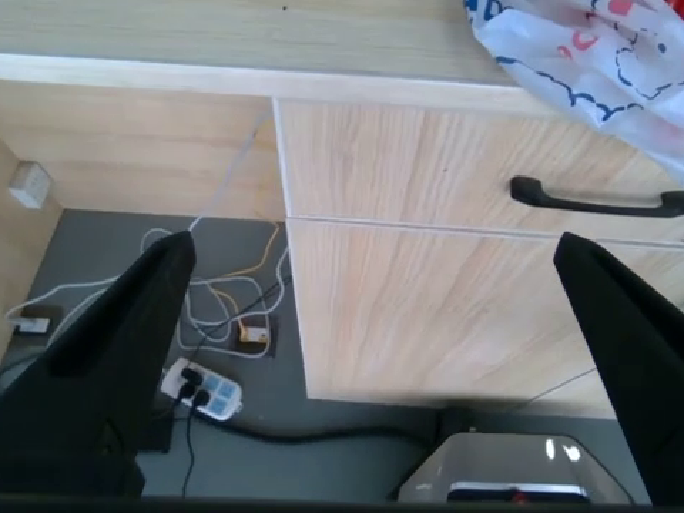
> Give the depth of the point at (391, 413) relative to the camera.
approximately 1.025 metres
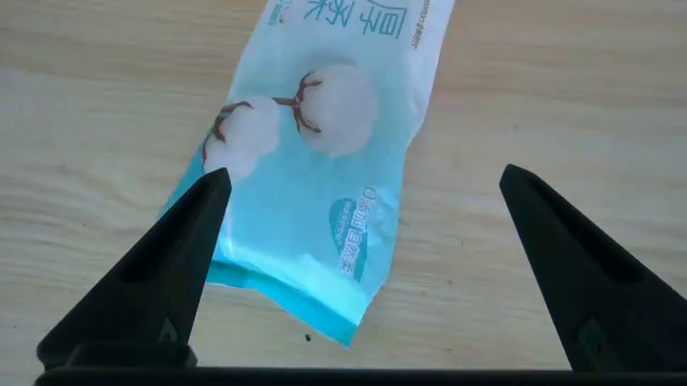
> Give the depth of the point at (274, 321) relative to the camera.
approximately 0.210 metres
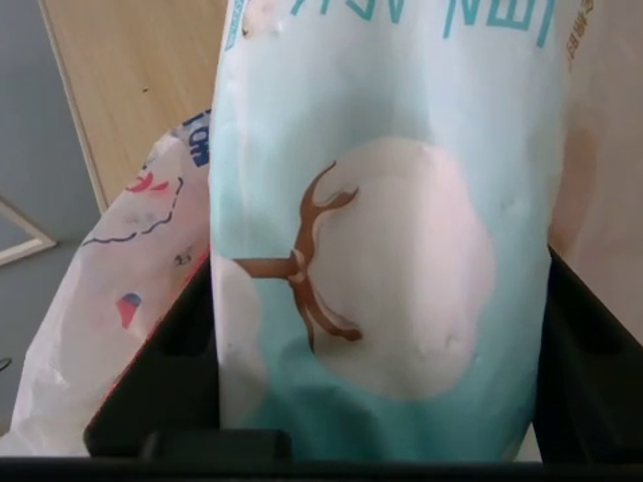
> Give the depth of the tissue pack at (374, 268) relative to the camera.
approximately 0.076 metres
